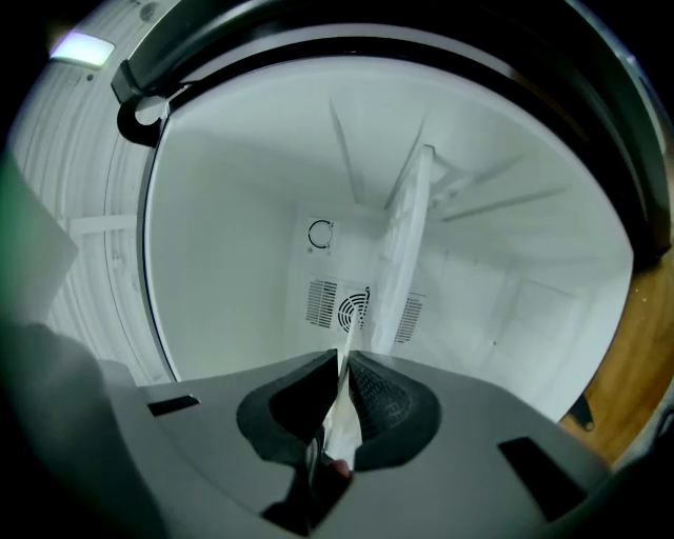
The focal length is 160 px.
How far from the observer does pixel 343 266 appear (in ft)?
1.020

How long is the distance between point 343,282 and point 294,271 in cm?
10.7

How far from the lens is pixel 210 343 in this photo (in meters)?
0.194

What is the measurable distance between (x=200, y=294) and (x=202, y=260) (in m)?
0.046

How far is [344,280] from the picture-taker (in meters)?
0.313

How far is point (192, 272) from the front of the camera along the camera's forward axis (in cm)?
16.2

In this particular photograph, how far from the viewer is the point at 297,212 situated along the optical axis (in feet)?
1.019

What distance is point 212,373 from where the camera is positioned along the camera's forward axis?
19.6 centimetres

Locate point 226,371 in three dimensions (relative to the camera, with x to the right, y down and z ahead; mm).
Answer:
(-191, 169, 222)

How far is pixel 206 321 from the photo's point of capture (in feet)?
0.615

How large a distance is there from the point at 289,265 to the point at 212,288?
162mm

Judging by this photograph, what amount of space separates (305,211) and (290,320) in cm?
24.0

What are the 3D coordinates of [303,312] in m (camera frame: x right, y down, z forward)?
(-0.070, 0.081, 0.337)

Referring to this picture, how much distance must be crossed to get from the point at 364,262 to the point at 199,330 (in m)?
0.296

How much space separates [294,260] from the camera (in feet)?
1.071

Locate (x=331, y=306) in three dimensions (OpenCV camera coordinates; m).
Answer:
(-0.010, 0.066, 0.325)

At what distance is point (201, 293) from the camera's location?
0.177 meters
